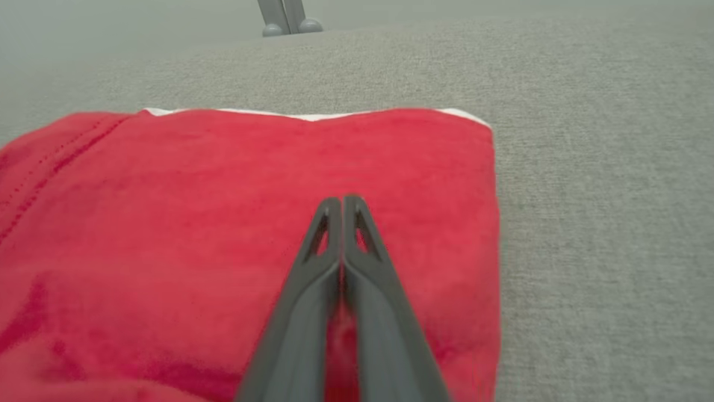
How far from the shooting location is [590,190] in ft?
0.53

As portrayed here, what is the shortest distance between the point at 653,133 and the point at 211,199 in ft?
0.65

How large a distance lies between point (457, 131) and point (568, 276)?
0.212ft

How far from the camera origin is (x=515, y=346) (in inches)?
4.95

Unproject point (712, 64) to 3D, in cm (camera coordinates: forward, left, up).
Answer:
(20.8, -20.0, 7.6)

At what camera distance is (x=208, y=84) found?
25.2 centimetres

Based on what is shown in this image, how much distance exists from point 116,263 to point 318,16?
583mm

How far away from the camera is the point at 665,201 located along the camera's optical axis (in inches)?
6.05

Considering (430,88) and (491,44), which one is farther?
(491,44)

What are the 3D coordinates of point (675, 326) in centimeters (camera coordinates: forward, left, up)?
(12.5, -10.2, -4.0)

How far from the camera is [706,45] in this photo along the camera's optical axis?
0.730ft

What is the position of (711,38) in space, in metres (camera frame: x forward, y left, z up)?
(0.228, -0.219, 0.100)

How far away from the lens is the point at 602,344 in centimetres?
12.4

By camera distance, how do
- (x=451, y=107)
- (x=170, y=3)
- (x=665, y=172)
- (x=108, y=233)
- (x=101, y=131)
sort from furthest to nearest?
(x=170, y=3) > (x=451, y=107) > (x=665, y=172) > (x=101, y=131) > (x=108, y=233)

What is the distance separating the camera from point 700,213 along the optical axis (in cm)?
14.9

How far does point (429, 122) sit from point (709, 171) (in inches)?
4.89

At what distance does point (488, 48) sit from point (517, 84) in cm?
4.8

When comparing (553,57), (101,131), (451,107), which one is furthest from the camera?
(553,57)

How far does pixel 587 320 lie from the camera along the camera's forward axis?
0.421ft

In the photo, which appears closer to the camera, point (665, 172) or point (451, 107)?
point (665, 172)

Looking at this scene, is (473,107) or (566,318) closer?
(566,318)

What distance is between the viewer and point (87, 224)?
11.8 centimetres

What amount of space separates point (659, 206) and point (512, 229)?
0.194 ft
